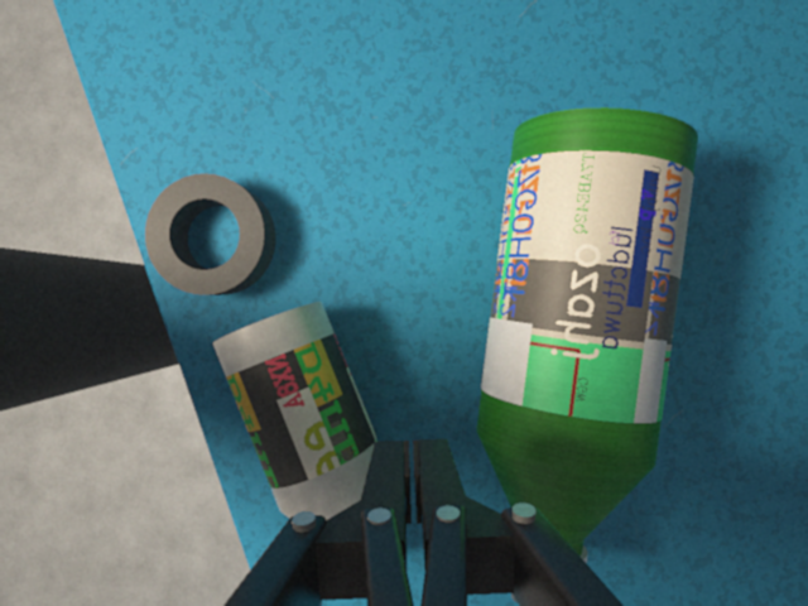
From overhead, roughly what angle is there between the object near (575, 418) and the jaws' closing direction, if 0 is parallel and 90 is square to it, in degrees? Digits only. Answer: 81
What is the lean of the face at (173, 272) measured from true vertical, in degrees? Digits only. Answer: 90
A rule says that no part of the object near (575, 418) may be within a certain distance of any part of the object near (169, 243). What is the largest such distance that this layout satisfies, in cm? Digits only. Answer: 10.3
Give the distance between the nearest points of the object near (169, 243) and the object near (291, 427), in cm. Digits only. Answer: 2.1
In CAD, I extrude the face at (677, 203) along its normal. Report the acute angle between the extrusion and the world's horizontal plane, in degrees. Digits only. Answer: 50
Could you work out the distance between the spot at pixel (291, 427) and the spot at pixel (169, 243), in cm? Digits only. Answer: 10.2
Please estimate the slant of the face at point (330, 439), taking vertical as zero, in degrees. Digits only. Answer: 62
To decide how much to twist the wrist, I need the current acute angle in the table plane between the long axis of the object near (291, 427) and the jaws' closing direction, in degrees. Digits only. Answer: 70
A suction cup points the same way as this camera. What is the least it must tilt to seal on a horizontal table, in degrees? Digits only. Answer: 3
